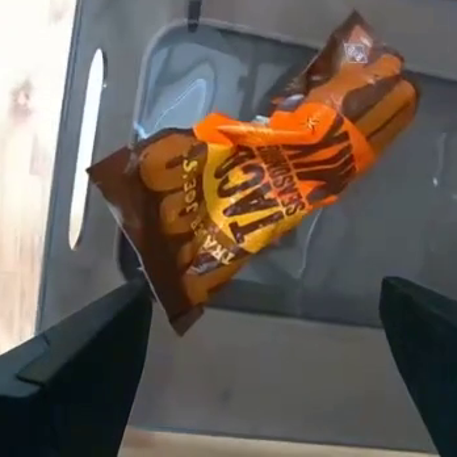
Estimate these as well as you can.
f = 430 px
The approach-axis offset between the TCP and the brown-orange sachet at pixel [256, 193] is 0.04 metres.
